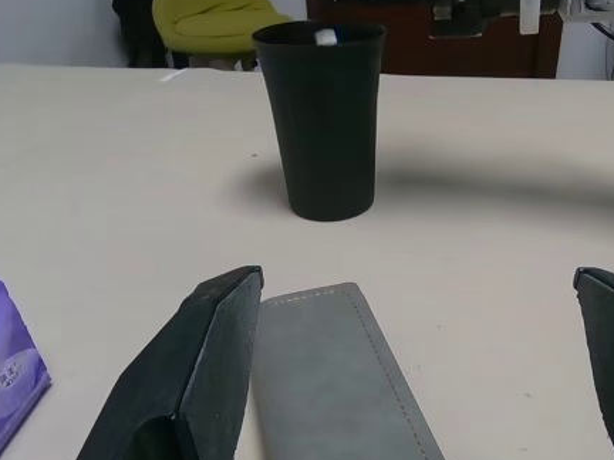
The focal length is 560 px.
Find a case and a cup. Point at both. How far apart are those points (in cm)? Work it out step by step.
Case: pixel (344, 393), depth ≈ 21.1 cm
Cup: pixel (323, 118), depth ≈ 33.3 cm
Offset in the image plane ≈ 13.5 cm
Depth offset = 33.3 - 21.1 = 12.2 cm
Straight-line distance = √(offset in the image plane² + depth offset²) = √(13.5² + 12.2²) = 18.2 cm
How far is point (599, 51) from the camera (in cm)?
195.9
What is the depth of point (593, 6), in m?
0.291
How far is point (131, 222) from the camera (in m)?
0.386
